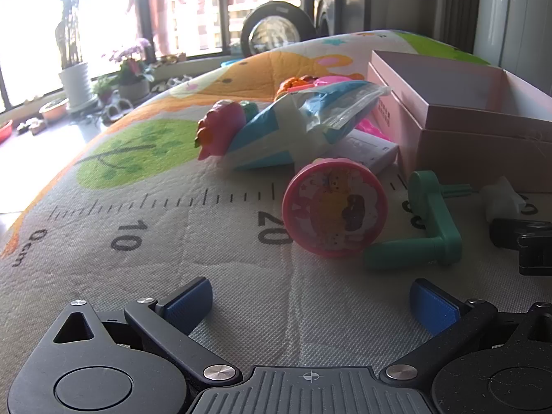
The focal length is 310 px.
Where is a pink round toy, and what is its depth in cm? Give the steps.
Pixel: (335, 211)
Endpoints: (281, 208), (387, 208)
Size in the image = 387 - 281 = 106 px
True size ≈ 5.5 cm
Distance = focal length × true size / size in the image = 310 × 5.5 / 106 = 16.1 cm
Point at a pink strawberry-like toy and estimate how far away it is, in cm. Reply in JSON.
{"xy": [218, 129], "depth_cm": 22.8}
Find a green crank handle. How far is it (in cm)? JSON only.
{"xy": [447, 232], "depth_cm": 16.1}
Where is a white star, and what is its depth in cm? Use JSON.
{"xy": [501, 199], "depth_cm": 18.5}
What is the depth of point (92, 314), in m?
0.075
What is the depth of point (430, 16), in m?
0.687
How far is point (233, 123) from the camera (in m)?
0.233
